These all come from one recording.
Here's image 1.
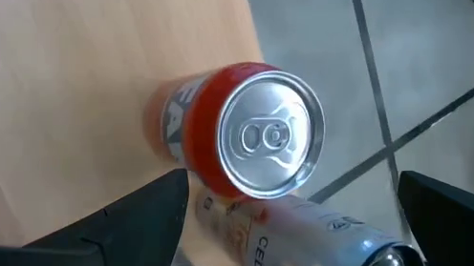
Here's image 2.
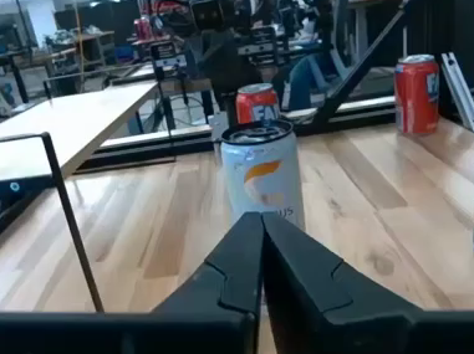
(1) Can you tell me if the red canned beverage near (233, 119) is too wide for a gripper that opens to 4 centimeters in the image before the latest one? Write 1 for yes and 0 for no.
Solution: 1
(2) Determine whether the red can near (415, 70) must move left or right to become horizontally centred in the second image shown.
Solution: left
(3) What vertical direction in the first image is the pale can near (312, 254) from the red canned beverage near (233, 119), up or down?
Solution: down
